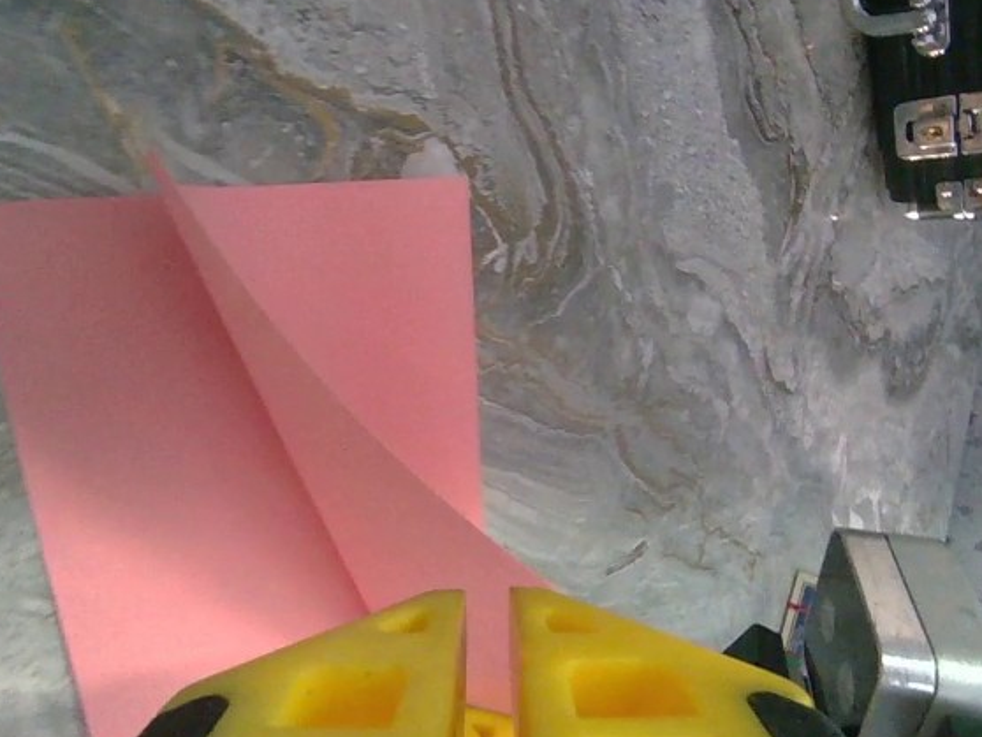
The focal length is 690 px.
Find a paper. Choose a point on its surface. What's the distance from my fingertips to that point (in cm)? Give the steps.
Where the fingertips would meet: pixel (484, 626), depth: about 9.3 cm
Paper: pixel (238, 364), depth: about 13.5 cm
Ahead = object depth - fingertip depth = 13.5 - 9.3 = 4.2 cm
Right of the fingertips: about -4.7 cm
Down from the fingertips: about -3.5 cm
Straight-line distance = sqrt(ahead^2 + right^2 + down^2) = sqrt(4.2^2 + (-4.7)^2 + (-3.5)^2) = 7.2 cm
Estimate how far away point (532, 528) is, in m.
0.204
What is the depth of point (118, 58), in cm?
11.5
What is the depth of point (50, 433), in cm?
11.5
